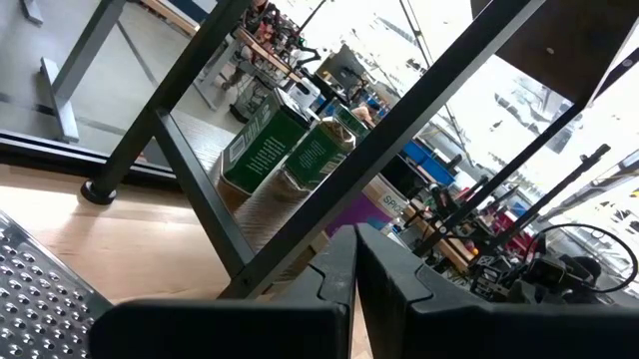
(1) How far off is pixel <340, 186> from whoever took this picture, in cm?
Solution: Roughly 24.3 cm
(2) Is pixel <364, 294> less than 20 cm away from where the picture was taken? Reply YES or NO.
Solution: YES
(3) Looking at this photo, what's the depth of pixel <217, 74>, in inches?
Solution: Roughly 136.3 in
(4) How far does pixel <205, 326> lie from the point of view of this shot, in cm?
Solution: Roughly 3.5 cm
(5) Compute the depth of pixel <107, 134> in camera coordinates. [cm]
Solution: Roughly 176.8 cm
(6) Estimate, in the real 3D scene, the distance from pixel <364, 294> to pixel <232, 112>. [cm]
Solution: Roughly 374.5 cm
